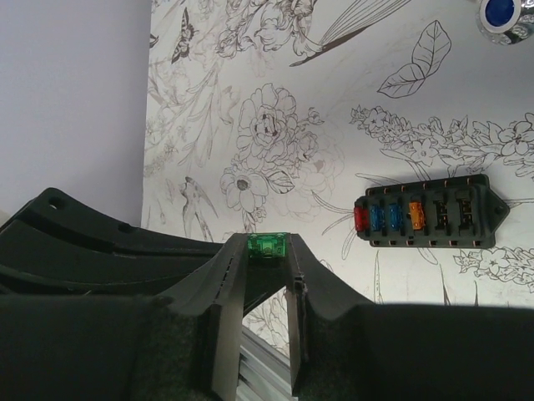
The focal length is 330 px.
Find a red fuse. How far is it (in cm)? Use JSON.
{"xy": [360, 213], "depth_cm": 26.7}
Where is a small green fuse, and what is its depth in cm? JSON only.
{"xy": [264, 246], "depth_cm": 14.7}
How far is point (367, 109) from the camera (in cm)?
29.7
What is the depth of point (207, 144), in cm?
49.5
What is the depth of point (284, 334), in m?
0.385
